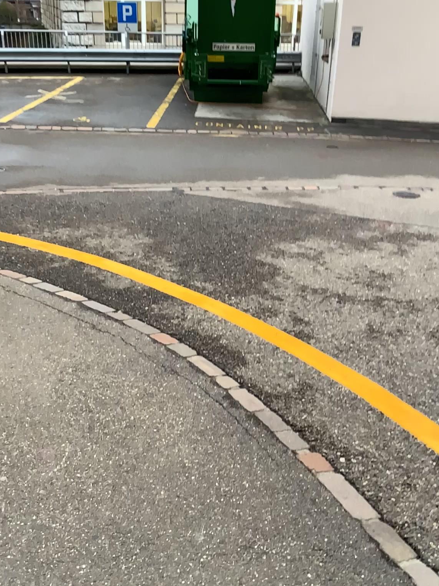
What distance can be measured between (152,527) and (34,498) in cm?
46

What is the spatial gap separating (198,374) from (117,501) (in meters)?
0.96

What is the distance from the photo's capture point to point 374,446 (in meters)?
2.65

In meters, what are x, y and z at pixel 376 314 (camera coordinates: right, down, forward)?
(1.00, 0.14, 3.89)

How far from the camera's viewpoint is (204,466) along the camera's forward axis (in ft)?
8.06

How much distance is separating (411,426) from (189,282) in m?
1.98

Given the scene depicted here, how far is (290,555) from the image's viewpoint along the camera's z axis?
205 cm

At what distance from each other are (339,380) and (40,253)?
102 inches

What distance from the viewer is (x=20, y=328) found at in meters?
3.50

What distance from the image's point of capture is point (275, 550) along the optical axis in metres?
2.07

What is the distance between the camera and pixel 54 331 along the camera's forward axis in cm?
348

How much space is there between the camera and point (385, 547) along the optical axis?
2.10 m

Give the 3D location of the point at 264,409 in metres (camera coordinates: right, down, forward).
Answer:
(0.21, 0.54, 2.86)

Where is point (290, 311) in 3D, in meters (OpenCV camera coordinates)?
(0.45, 0.12, 3.90)

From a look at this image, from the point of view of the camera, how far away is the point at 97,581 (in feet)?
6.34

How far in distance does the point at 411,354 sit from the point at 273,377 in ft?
2.74

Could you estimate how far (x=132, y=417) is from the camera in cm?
275

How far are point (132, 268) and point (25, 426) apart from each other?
1987 mm
